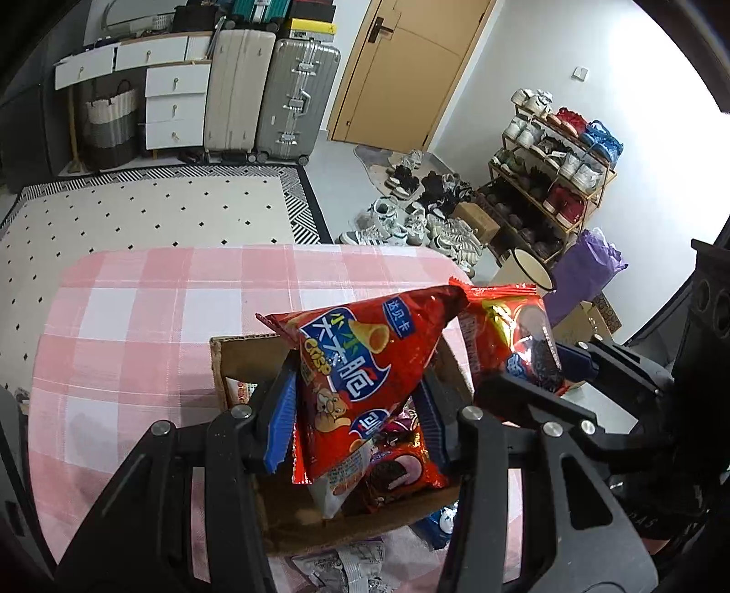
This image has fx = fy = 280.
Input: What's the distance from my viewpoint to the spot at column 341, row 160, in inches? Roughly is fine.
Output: 90 in
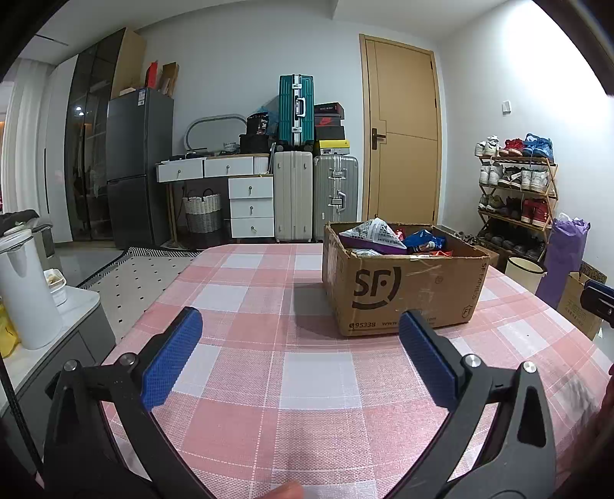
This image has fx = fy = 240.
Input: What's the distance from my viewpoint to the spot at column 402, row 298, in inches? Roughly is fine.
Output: 11 in
